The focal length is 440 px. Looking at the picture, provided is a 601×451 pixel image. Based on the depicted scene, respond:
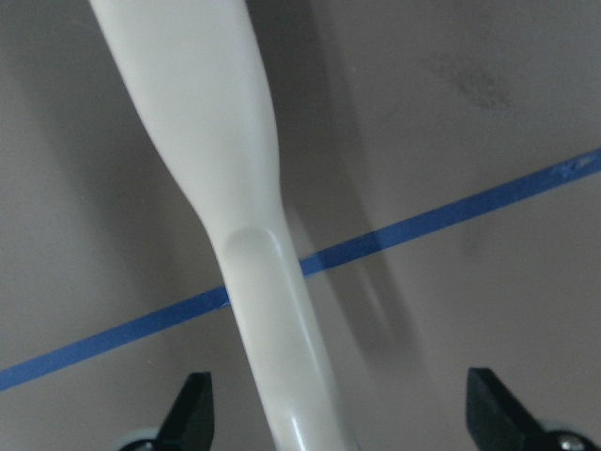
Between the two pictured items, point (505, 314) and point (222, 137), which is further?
point (505, 314)

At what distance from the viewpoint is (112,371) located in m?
0.210

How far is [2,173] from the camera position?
0.178 meters

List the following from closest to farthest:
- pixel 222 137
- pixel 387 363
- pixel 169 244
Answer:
pixel 222 137, pixel 169 244, pixel 387 363

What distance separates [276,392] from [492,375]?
6.9 centimetres

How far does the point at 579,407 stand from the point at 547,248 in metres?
0.095

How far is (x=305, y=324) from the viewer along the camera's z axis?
5.48 inches

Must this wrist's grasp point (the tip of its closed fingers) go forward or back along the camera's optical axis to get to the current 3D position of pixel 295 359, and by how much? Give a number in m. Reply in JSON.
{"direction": "back", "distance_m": 0.024}

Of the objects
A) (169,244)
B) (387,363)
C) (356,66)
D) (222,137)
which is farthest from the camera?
(387,363)

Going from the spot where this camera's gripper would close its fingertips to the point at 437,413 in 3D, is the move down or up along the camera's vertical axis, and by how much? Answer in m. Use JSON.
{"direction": "down", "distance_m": 0.038}

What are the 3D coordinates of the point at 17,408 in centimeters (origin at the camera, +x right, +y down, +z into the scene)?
(-14.2, 9.0, 21.6)

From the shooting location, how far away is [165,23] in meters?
0.111

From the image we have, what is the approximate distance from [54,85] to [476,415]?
19.1cm

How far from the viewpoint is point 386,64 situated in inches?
6.60

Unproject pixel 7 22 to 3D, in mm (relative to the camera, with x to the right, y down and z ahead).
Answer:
(-109, -76, 159)

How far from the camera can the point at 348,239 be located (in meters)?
0.191

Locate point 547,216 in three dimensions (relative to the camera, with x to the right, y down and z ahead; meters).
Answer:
(0.106, -0.005, 0.190)

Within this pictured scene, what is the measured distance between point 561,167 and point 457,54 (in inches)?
2.61

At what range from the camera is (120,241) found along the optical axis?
189mm

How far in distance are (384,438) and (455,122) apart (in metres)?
0.162

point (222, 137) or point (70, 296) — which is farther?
point (70, 296)

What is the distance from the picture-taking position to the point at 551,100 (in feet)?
0.570

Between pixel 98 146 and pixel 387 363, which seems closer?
pixel 98 146

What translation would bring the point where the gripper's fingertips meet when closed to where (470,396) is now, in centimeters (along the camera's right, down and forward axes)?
(4.3, -0.1, -1.6)

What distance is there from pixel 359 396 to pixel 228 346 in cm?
7.0

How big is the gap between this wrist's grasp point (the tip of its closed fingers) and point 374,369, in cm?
5.9

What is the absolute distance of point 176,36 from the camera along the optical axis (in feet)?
0.366
